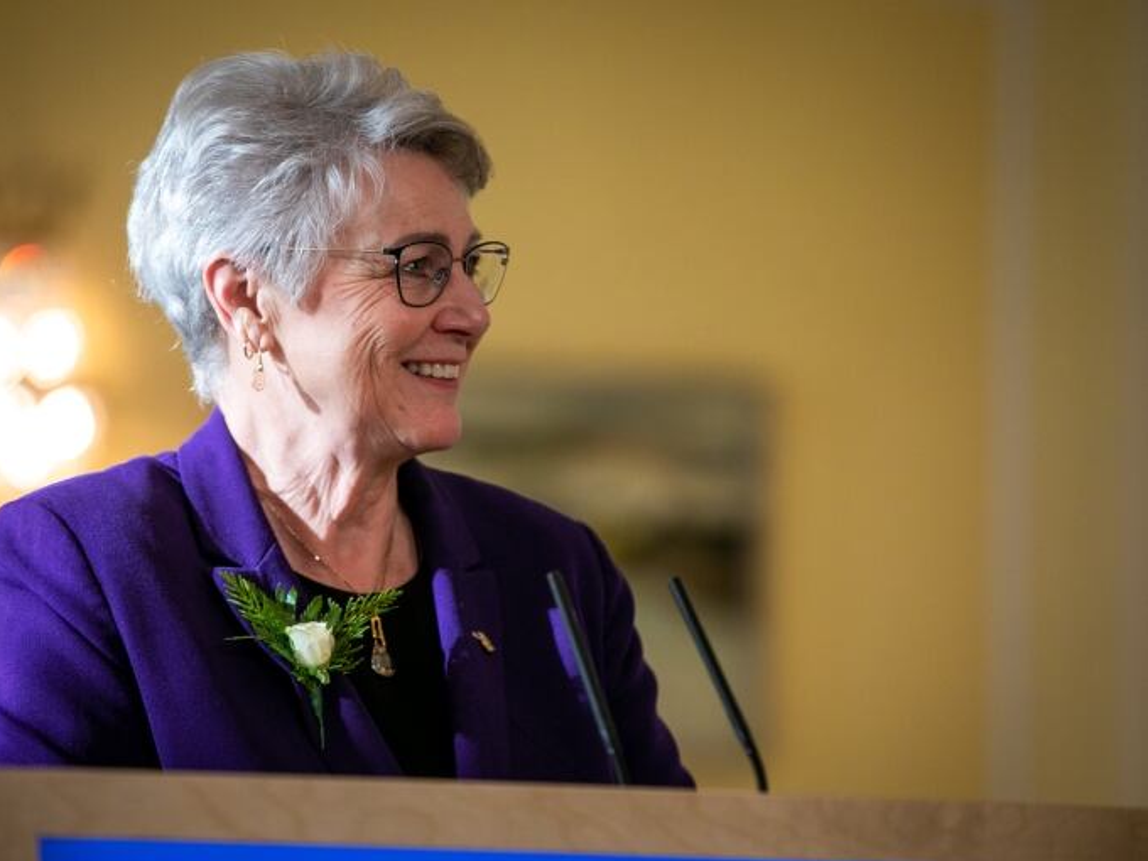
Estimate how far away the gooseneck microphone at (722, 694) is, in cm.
426.1
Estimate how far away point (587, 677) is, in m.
4.20
